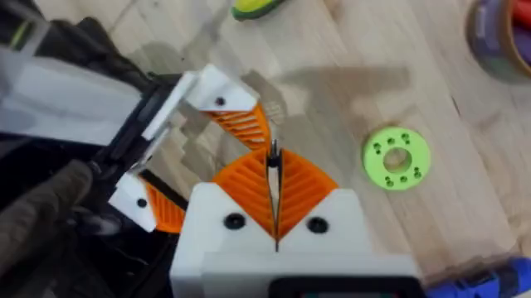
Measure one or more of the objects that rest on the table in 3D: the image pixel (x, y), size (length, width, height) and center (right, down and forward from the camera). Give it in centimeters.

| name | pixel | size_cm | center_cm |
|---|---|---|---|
| yellow green object | [414, 168] | [8.8, 8.6, 2.1] | [18.0, 1.2, 42.1] |

